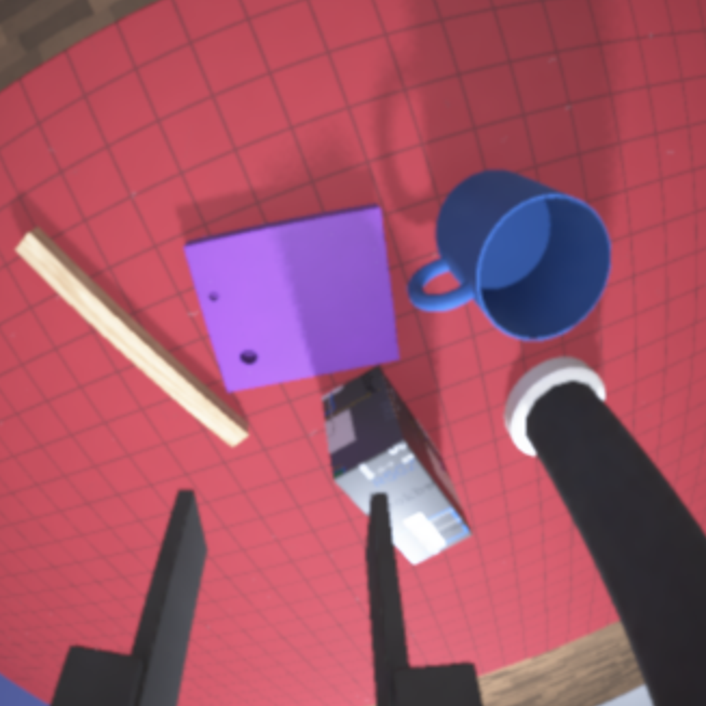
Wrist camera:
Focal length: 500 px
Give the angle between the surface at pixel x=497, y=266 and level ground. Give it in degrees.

0

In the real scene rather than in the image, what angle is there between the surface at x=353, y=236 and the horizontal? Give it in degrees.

0

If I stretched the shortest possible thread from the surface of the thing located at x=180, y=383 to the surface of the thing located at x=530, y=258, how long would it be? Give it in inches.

6

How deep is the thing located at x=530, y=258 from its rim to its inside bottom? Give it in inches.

3

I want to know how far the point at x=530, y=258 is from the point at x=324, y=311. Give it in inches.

6

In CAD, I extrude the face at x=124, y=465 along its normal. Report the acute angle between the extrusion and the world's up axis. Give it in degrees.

0

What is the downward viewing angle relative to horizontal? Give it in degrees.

60

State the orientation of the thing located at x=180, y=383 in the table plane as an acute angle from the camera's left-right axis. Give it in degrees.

53

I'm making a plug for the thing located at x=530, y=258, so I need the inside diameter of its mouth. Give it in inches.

3

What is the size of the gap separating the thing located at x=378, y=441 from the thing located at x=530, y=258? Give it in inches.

3

